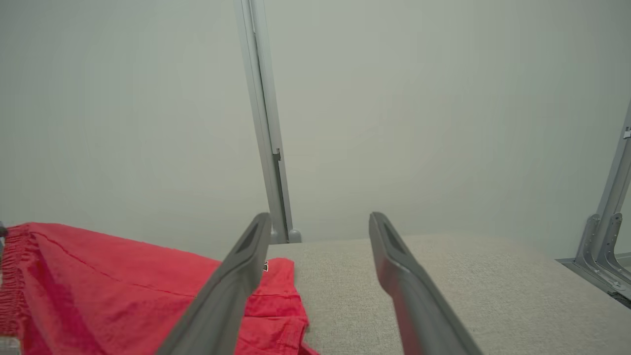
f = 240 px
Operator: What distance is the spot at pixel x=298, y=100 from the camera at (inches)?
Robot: 25.4
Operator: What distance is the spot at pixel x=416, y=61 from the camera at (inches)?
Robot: 23.6
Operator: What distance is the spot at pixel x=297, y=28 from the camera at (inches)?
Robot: 23.2
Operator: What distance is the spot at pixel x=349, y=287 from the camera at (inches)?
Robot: 12.4
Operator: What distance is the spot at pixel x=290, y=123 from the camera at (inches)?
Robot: 26.2
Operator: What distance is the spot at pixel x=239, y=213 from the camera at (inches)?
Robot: 29.9
